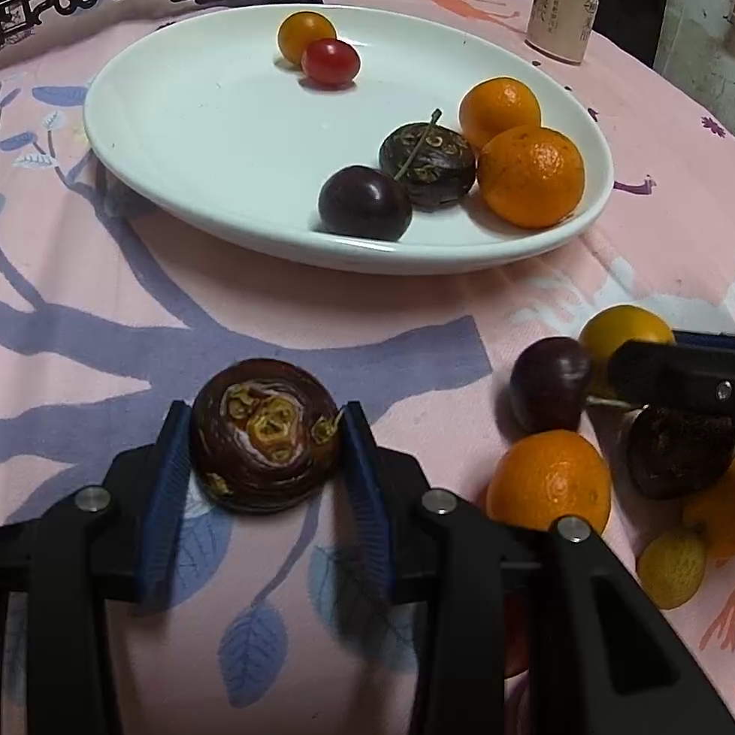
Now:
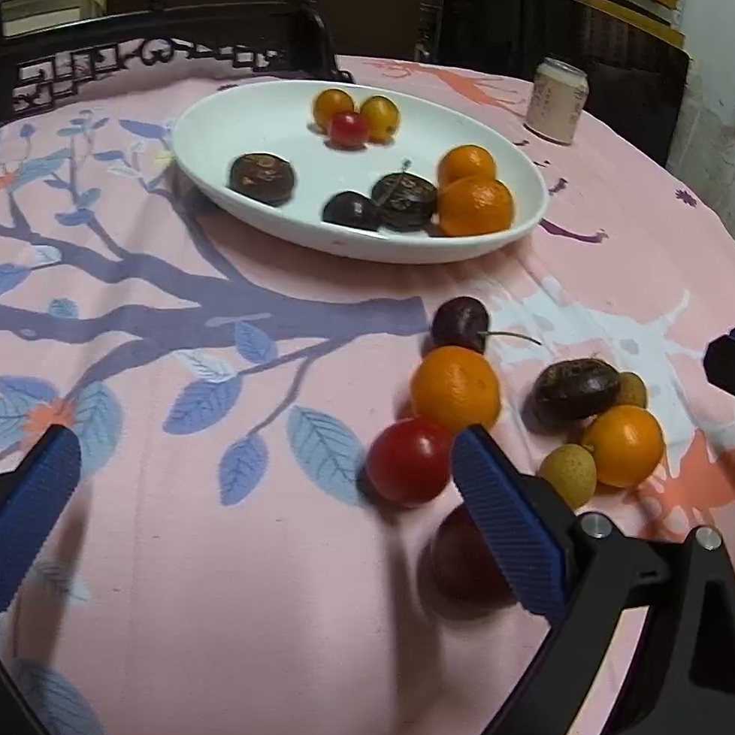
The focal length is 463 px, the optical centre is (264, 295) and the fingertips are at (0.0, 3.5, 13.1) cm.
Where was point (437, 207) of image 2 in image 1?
[479, 174]
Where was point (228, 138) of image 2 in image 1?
[167, 93]
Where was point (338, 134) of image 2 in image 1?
[317, 70]
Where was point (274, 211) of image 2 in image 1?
[251, 218]
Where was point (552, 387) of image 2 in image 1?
[663, 457]
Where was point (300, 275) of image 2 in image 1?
[292, 302]
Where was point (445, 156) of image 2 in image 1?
[469, 94]
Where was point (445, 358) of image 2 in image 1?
[543, 452]
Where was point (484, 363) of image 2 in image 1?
[594, 454]
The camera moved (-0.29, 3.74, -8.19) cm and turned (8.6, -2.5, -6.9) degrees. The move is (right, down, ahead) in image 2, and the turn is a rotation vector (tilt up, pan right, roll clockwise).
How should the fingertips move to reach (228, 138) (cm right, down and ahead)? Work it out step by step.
In image 1: (167, 93)
Lens distortion: too large to triangulate
Depth by eye ≈ 32.6 cm
Right of the camera ≈ -2.6 cm
Down from the camera ≈ -11.5 cm
From the fingertips = (right, down, depth) − fingertips = (-2.6, -11.5, 32.6) − (0.0, 3.5, 13.1) = (-2.6, -15.0, 19.5) cm
Between the fingers? no
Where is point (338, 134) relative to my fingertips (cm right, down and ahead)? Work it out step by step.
In image 1: (317, 70)
Lens distortion: too large to triangulate
Depth by eye ≈ 33.0 cm
Right of the camera ≈ 5.6 cm
Down from the camera ≈ -12.0 cm
From the fingertips = (right, down, depth) − fingertips = (5.6, -12.0, 33.0) − (0.0, 3.5, 13.1) = (5.6, -15.5, 19.9) cm
Between the fingers? no
